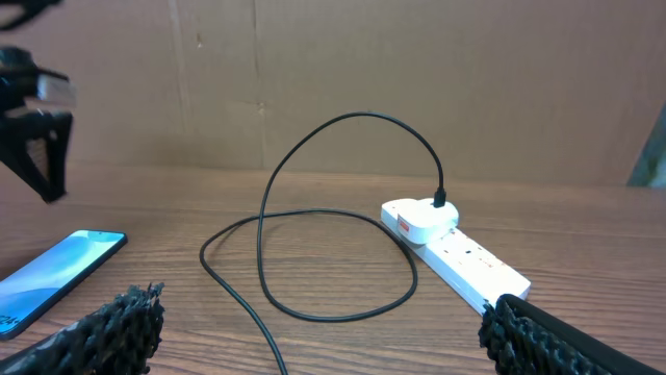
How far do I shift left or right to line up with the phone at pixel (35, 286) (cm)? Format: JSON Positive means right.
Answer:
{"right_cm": -30.5}
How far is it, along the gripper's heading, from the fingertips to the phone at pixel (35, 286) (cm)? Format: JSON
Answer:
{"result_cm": 19.7}
